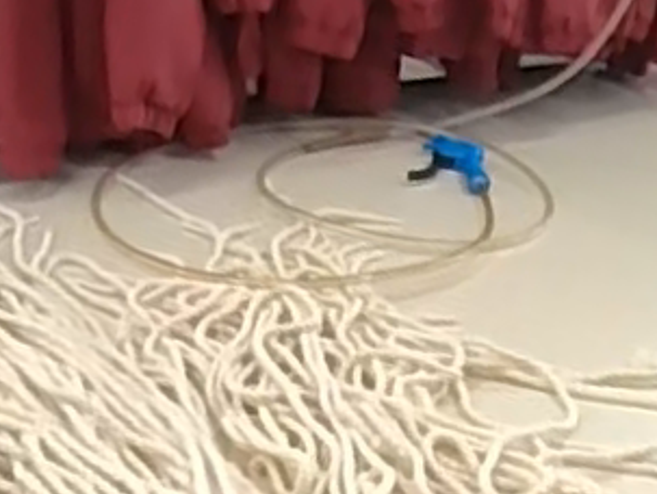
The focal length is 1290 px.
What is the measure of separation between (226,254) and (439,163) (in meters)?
0.334

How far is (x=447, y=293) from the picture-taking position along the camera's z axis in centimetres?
109.8

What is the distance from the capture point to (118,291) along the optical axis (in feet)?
3.426

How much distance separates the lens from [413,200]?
4.242 ft

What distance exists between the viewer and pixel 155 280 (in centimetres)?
106.0

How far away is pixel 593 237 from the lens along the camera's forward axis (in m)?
1.266

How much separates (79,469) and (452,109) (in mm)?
892

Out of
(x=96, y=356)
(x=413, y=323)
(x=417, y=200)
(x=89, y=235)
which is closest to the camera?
(x=96, y=356)

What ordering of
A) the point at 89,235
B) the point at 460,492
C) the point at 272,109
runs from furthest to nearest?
1. the point at 272,109
2. the point at 89,235
3. the point at 460,492

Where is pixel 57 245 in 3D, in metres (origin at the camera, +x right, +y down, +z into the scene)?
(-0.228, -0.001, 1.120)

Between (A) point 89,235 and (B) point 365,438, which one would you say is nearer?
(B) point 365,438

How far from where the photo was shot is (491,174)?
1.349 meters

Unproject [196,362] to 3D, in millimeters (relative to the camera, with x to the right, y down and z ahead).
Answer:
(-93, 82, 922)

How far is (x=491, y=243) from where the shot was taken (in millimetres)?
1199

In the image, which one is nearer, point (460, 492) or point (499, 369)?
point (460, 492)

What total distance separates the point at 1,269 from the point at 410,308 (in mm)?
330

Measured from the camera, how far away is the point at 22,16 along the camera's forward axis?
3.935 ft

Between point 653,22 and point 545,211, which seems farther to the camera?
point 653,22

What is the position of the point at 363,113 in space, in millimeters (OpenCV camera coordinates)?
(41, -156, 1519)

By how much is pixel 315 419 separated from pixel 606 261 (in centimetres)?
47.5

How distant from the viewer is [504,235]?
1.219 m

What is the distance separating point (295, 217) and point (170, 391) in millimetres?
376

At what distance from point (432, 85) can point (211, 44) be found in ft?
1.338
